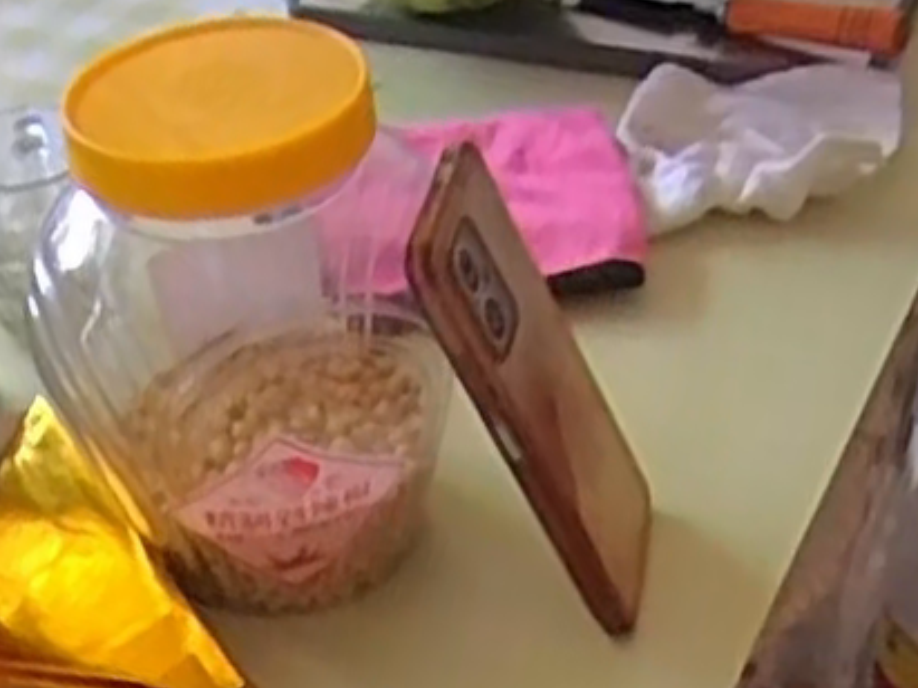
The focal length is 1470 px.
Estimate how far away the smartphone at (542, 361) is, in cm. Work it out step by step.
Edge pixels: (429, 185), (642, 598)
Physical size parallel to the image plane ≈ 15.0 cm
Size in pixels = √((642 − 429)² + (598 − 185)²) = 465 px
Distance from the camera = focal length × physical size / size in pixels = 1470 × 15.0 / 465 = 47.4 cm
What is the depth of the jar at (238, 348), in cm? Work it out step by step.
Edge pixels: (238, 16), (238, 609)
Physical size parallel to the image plane ≈ 20.5 cm
Size in pixels = 609 − 16 = 593 px
Distance from the camera = focal length × physical size / size in pixels = 1470 × 20.5 / 593 = 50.8 cm
